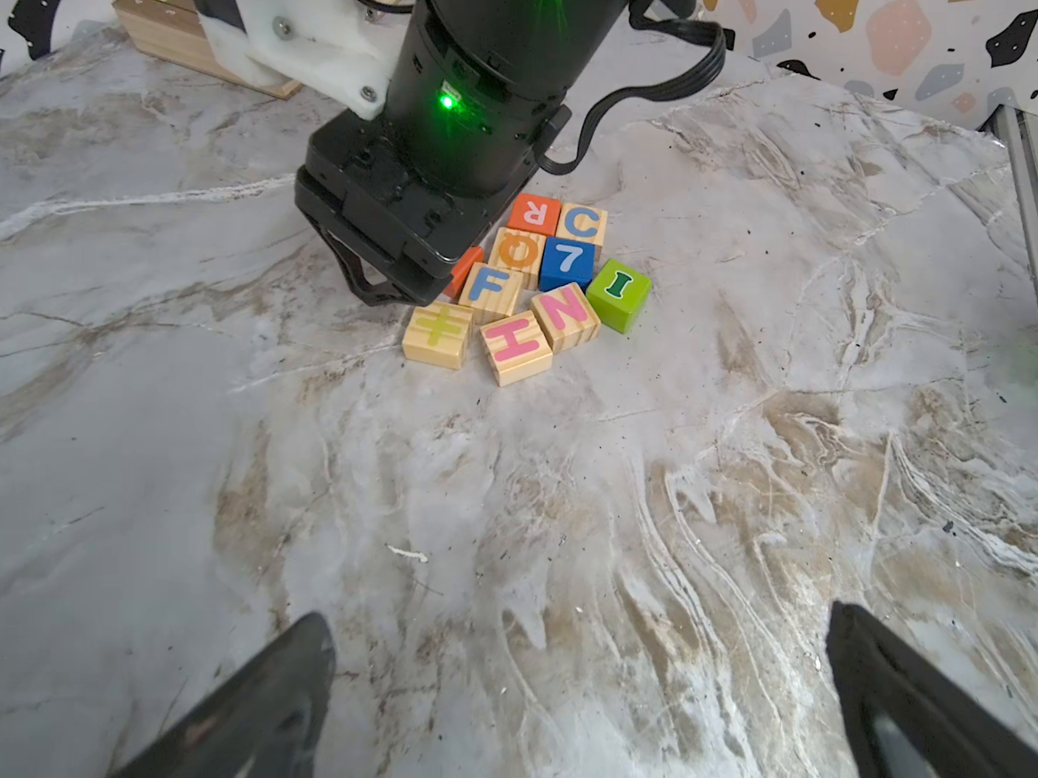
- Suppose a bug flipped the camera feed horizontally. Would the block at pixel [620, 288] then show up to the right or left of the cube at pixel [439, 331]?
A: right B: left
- B: left
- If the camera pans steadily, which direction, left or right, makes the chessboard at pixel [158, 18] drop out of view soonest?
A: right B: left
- A: right
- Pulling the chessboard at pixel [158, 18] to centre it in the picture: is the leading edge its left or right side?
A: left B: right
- B: right
